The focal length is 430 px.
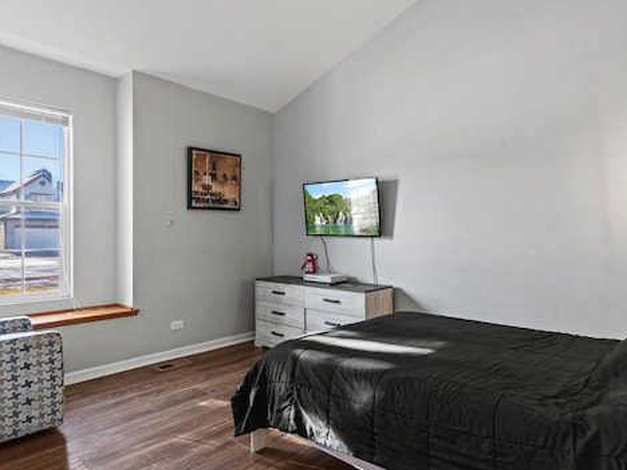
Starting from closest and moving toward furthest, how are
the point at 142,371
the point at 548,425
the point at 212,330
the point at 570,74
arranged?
1. the point at 548,425
2. the point at 570,74
3. the point at 142,371
4. the point at 212,330

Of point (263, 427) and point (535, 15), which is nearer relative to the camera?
point (263, 427)

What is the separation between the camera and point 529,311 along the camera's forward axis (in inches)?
126

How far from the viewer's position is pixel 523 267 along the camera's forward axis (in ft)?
10.6

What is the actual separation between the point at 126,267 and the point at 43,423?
1616mm

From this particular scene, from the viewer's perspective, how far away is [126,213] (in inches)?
156

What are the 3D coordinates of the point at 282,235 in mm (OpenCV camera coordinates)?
(-357, 5, 5019)

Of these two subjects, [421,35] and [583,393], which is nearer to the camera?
[583,393]

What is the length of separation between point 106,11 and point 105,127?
1.13 metres

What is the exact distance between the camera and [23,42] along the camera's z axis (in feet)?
11.1

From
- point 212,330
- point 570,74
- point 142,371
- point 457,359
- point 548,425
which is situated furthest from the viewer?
point 212,330

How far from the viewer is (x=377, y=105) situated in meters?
4.15

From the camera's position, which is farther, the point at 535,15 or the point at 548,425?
the point at 535,15

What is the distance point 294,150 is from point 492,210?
2357mm

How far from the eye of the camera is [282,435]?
8.53ft

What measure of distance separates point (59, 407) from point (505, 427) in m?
2.56

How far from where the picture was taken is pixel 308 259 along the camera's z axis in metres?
4.54

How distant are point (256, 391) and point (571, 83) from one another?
2952mm

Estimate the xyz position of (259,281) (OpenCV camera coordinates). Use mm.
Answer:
(-565, 499, 4555)

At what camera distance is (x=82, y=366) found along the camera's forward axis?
3.59 meters

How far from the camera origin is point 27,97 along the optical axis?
359 cm

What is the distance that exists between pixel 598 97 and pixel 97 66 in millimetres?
3946

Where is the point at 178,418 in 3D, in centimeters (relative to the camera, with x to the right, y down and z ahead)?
(-88, 121, 282)
